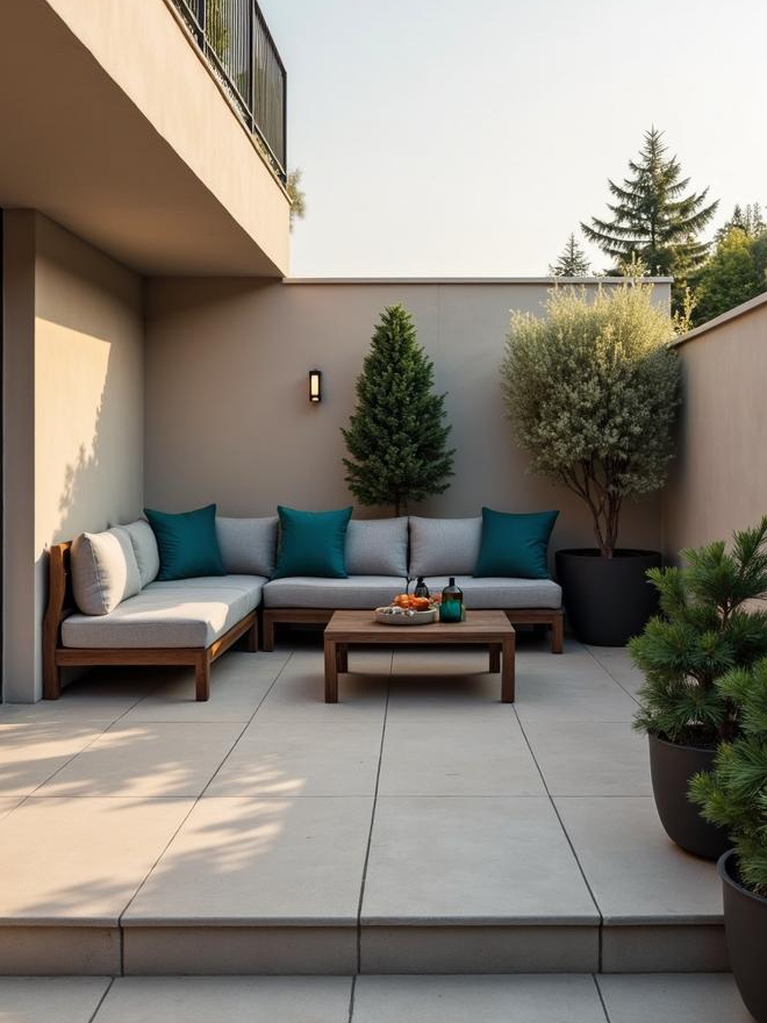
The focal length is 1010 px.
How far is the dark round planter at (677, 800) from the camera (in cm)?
311.7
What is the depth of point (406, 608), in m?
5.504
